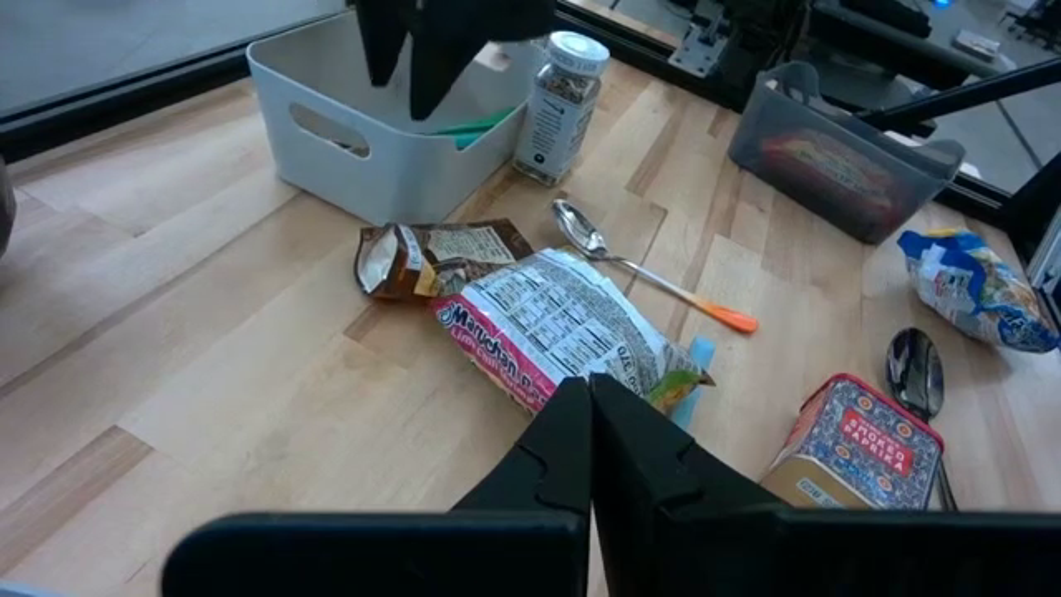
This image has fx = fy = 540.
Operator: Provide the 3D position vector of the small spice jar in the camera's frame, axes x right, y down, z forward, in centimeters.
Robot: (2.2, -15.3, 39.0)
